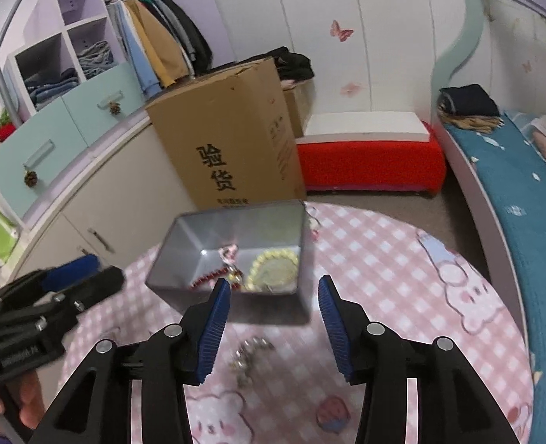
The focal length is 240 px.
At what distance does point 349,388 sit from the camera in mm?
152

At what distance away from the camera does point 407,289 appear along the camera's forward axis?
7.80 inches

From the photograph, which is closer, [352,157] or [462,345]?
[462,345]

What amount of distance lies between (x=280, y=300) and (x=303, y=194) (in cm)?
110.9

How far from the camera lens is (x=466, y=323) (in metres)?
0.15

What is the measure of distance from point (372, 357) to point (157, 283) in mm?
205

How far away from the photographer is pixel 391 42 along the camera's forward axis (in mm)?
899

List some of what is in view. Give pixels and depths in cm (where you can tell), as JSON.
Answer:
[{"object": "open metal tin", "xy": [183, 241], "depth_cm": 26.1}, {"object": "red bead bracelet", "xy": [204, 280]}, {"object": "small pink charm", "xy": [227, 250], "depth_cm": 28.5}, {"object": "round pink checked table", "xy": [393, 264], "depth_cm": 22.1}, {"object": "pale green bead bracelet", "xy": [274, 268]}, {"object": "tall cardboard box", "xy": [229, 140], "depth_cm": 79.8}]

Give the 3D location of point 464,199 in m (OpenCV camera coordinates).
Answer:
(1.122, -0.141, 1.078)

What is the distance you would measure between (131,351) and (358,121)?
1.34 m

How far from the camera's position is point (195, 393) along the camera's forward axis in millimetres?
174

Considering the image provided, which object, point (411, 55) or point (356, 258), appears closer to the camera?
point (356, 258)

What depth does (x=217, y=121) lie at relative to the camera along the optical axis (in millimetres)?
747

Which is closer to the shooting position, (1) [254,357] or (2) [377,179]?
(1) [254,357]

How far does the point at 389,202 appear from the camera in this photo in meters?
1.22

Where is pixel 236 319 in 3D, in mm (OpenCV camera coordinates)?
(-34, 91, 211)

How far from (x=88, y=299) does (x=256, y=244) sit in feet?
0.64

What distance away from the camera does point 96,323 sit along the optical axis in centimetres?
25.6
